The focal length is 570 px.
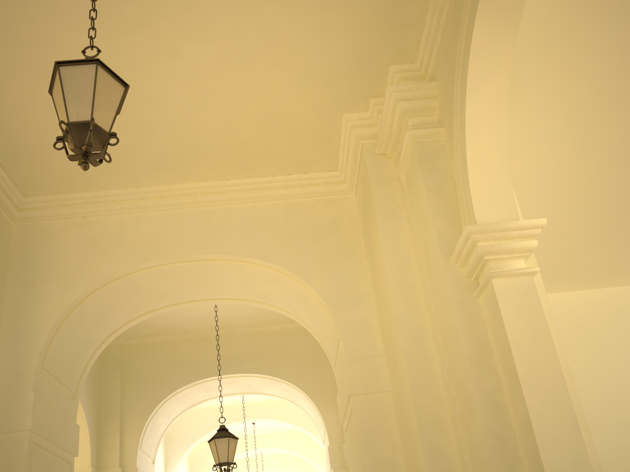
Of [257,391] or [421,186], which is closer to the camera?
[421,186]

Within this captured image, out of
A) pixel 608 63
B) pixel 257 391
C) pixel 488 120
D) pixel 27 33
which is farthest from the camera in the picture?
pixel 257 391

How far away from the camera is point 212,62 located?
6175 millimetres

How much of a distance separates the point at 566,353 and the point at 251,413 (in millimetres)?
8602

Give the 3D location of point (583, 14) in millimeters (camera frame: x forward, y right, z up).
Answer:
(6406, 2762, 2244)

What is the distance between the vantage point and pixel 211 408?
52.1ft

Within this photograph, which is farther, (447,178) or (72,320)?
(72,320)

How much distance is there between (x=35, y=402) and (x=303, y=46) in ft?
15.8

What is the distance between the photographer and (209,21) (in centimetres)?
580

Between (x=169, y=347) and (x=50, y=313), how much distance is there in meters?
4.73

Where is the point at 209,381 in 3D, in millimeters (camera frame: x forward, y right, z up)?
(11182, -2124, -2887)

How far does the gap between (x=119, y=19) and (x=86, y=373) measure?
464 centimetres

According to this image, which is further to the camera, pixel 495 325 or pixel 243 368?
pixel 243 368

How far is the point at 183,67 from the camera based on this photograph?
618 cm

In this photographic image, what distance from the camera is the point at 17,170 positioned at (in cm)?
709

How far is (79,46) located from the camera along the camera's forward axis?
583 cm

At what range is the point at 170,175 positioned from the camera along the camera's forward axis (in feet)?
24.6

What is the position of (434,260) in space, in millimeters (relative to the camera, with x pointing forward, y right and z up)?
(5519, 1140, -239)

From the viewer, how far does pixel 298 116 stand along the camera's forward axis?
6.93m

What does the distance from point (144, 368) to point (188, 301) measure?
3.56m

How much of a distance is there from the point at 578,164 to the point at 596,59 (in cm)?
194

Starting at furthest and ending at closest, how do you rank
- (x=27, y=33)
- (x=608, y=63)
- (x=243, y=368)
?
1. (x=243, y=368)
2. (x=608, y=63)
3. (x=27, y=33)

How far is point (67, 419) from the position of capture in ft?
23.3
